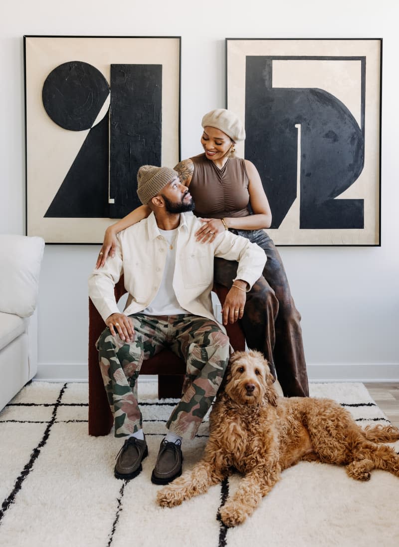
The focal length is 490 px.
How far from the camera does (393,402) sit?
2.71 m

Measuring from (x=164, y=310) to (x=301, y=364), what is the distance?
722 mm

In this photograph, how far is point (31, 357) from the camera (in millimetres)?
2895

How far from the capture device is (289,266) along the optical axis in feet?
10.0

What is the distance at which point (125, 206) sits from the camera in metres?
2.95

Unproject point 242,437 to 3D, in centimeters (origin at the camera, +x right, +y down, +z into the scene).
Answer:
(16, 61, 183)

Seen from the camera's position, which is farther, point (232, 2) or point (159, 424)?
point (232, 2)

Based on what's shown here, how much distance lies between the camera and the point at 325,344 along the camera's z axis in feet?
10.2

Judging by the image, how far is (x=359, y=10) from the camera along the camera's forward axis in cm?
290

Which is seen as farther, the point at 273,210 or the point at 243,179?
the point at 273,210

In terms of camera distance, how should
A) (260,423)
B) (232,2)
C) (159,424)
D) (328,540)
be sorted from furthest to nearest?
(232,2), (159,424), (260,423), (328,540)

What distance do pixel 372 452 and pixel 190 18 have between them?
8.21ft

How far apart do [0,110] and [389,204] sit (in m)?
2.43

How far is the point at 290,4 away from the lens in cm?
289

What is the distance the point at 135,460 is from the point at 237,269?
91cm

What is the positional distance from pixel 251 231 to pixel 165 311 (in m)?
0.61

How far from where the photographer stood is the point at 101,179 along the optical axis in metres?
2.96

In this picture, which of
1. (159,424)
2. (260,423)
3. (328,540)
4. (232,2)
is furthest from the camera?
(232,2)

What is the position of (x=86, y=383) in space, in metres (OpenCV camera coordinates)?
(-0.70, 0.68, 3.03)

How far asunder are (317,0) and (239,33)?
1.62ft

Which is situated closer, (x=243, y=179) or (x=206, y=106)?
(x=243, y=179)

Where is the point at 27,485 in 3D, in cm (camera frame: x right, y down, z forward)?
(-64, 78, 183)

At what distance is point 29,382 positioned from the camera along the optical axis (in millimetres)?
3010
